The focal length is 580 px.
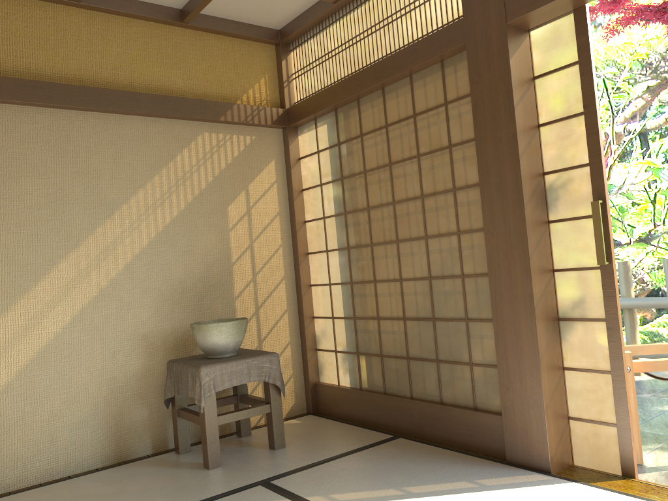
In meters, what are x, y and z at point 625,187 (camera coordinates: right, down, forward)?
(4.05, -0.87, 8.04)

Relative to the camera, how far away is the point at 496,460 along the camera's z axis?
10.1 feet

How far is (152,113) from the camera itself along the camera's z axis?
12.7ft

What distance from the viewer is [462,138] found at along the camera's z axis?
3254mm

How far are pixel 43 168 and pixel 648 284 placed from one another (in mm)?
7549

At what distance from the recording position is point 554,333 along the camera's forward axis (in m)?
2.92

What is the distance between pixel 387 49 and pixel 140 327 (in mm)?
2409

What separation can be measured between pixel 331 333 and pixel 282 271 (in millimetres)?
609

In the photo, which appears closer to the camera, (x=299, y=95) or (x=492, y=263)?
(x=492, y=263)

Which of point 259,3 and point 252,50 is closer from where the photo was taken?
point 259,3

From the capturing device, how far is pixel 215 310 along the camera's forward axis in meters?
4.10

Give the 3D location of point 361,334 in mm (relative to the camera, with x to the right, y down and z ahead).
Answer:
(190, 593, 4062)

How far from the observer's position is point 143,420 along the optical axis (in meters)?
3.74

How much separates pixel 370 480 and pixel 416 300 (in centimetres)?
114

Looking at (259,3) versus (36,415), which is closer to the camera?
(36,415)

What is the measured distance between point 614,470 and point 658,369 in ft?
2.27

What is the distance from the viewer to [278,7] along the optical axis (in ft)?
13.7

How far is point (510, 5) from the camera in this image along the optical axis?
9.39 ft

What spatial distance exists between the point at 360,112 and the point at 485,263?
4.69 feet

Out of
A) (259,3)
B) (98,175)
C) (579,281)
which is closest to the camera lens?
(579,281)

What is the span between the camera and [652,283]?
7880 mm

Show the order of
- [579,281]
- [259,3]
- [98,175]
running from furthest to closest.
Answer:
[259,3] > [98,175] > [579,281]

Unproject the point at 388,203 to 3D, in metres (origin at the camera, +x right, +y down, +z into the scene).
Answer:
(0.35, -0.31, 3.76)
